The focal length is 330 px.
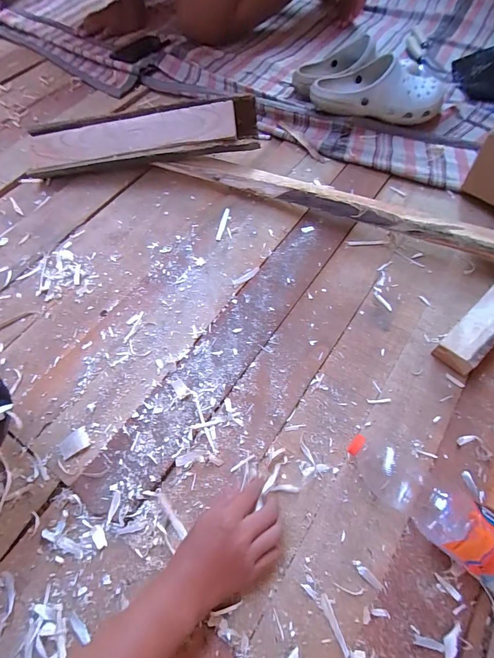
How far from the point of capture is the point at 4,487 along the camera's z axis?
1.332ft

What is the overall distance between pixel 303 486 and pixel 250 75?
0.90 m

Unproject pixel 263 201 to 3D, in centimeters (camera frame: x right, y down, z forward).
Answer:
(3.1, -24.0, 61.5)

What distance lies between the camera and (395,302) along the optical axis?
1.715 feet

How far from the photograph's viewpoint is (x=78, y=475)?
41.1 centimetres

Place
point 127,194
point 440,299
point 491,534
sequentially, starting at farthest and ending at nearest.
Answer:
point 127,194 → point 440,299 → point 491,534

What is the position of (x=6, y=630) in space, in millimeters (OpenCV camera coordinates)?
(-258, 324, 347)

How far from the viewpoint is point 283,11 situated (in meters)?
0.90

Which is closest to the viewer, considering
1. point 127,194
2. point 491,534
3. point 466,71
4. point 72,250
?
point 491,534

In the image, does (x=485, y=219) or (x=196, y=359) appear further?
(x=485, y=219)

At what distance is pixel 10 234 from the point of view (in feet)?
1.90

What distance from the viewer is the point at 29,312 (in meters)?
0.52

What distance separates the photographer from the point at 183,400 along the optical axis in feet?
1.48

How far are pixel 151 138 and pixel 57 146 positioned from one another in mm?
179

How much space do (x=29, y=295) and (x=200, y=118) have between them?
1.392 ft

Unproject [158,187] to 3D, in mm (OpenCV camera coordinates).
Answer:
(-172, -275, 634)

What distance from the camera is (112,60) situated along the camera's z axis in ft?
2.56

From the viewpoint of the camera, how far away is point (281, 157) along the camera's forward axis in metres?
0.68

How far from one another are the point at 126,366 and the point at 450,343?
45.6 centimetres

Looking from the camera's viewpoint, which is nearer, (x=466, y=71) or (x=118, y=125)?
(x=118, y=125)

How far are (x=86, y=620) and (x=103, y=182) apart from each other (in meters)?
0.67

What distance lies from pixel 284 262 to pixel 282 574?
0.44 meters

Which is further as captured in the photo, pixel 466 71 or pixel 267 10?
pixel 267 10
